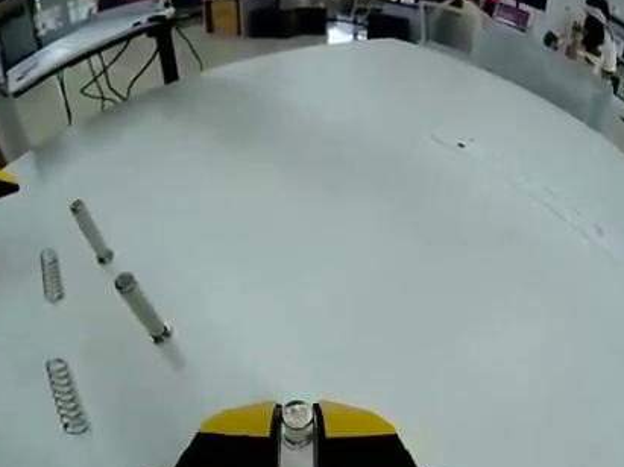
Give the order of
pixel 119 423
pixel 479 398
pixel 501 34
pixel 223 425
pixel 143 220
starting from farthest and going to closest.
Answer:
1. pixel 501 34
2. pixel 143 220
3. pixel 479 398
4. pixel 119 423
5. pixel 223 425

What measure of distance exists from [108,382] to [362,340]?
0.521 feet

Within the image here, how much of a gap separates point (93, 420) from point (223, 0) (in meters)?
5.275

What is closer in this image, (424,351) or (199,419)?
(199,419)

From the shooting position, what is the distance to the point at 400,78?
0.568 meters

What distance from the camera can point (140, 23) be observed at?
1.111ft

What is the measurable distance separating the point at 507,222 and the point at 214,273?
26.9 cm

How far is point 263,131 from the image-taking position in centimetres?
37.1

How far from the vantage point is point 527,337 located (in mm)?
184

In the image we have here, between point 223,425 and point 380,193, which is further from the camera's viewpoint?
point 380,193

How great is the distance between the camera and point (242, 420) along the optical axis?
85mm

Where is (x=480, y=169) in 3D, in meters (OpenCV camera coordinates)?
(0.199, -0.079, 0.339)

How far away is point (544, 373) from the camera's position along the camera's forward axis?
16.3 centimetres

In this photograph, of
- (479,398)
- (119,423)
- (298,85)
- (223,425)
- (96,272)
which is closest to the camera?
(223,425)

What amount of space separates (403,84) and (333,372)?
54.3 centimetres

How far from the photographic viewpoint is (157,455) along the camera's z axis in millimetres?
124

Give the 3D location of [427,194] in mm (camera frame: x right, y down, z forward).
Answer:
(110, -38, 291)

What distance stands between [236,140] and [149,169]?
10.4 centimetres

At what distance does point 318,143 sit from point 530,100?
0.672 meters

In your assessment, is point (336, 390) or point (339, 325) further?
point (339, 325)

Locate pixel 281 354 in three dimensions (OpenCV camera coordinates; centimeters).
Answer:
(-1.7, 6.9, 17.5)

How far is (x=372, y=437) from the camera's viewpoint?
77mm

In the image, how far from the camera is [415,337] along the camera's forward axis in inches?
7.29
